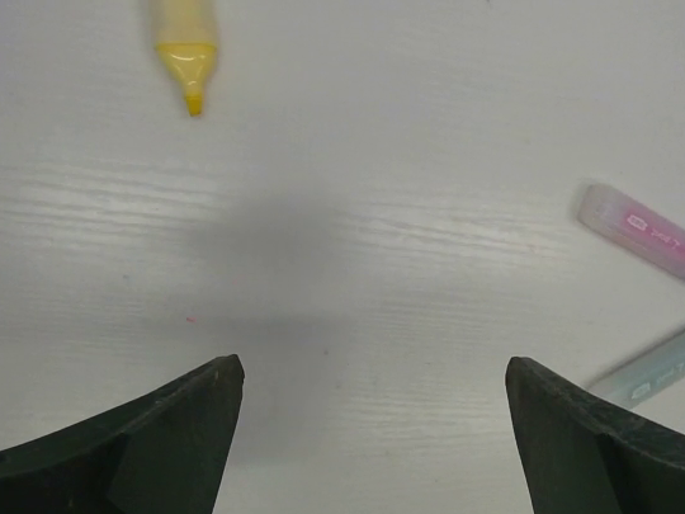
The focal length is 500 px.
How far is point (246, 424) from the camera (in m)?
0.228
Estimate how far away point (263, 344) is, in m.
0.225
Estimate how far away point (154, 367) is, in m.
0.213
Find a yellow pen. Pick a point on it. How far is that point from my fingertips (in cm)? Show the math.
Where the fingertips would meet: at (373, 365), depth: about 14.9 cm
Yellow pen: at (185, 38), depth: about 19.1 cm
Ahead = object depth - fingertip depth = 19.1 - 14.9 = 4.2 cm
Right of the fingertips: about -7.5 cm
Down from the fingertips: about -12.2 cm
Total distance = sqrt(ahead^2 + right^2 + down^2) = sqrt(4.2^2 + (-7.5)^2 + (-12.2)^2) = 14.9 cm
